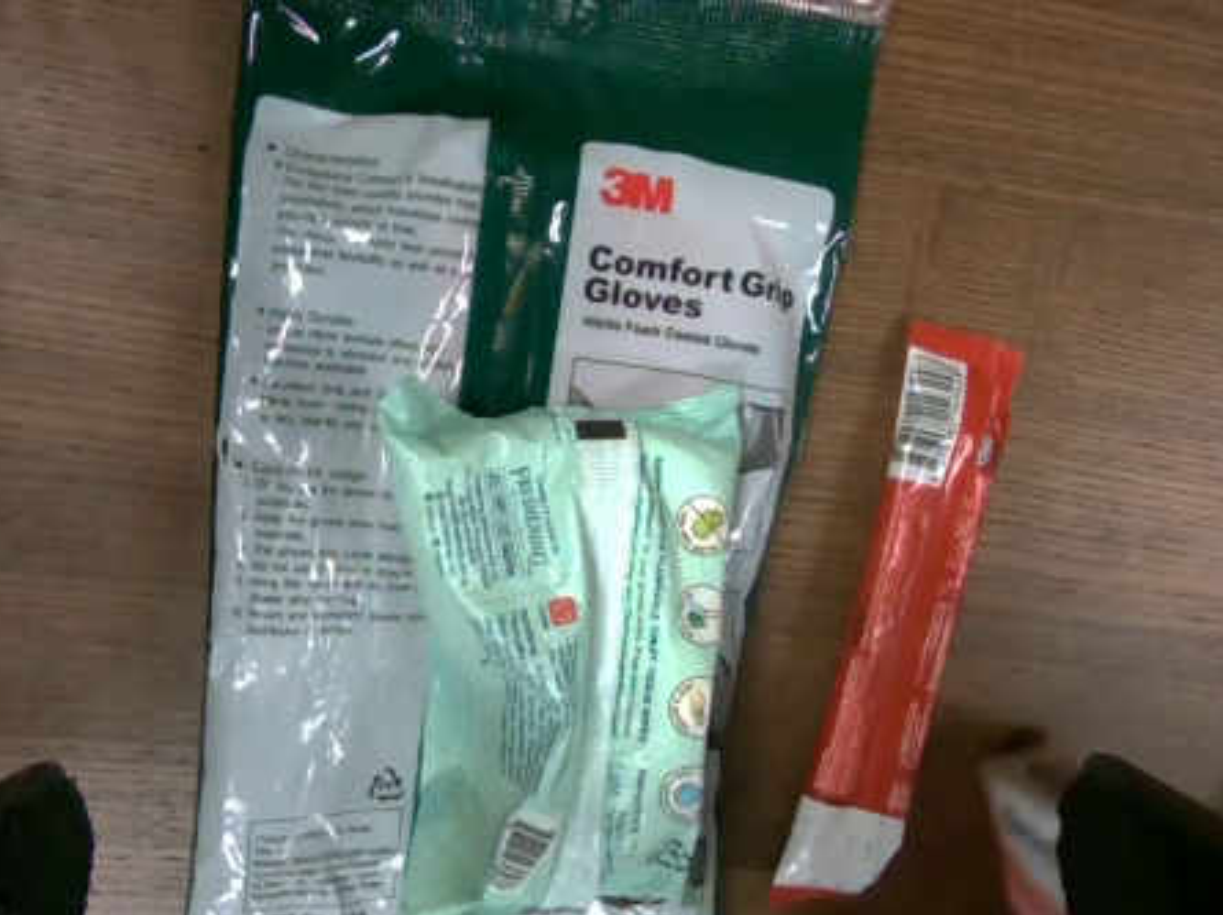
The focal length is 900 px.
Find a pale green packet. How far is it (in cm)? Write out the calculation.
Location: (567, 504)
Endpoints: (561, 409), (564, 904)
Size in the image = sqrt((564 - 561)^2 + (904 - 409)^2) = 495 px
True size: about 10.8 cm
Depth = focal length * true size / size in the image = 900 * 10.8 / 495 = 19.6 cm
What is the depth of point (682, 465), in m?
0.189
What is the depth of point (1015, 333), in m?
0.229
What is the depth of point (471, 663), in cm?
18.4
